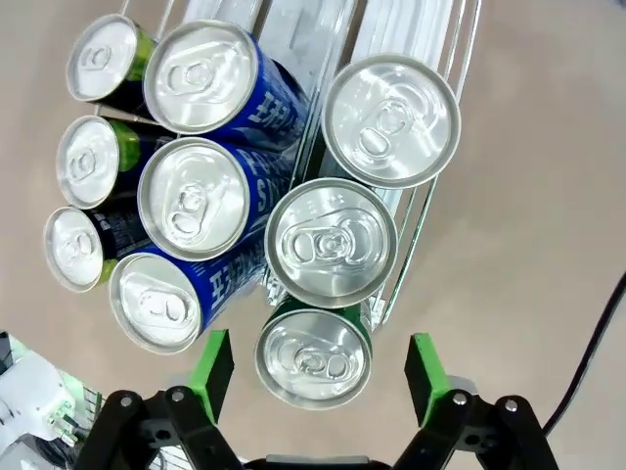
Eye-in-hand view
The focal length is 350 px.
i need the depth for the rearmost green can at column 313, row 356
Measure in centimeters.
15.0 centimeters
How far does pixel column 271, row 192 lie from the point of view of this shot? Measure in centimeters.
16.9 centimeters
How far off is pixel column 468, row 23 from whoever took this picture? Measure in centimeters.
22.8 centimeters
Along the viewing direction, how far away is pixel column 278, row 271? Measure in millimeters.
141 millimeters
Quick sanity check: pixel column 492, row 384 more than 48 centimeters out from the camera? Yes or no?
no
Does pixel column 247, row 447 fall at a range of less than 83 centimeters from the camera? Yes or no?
yes
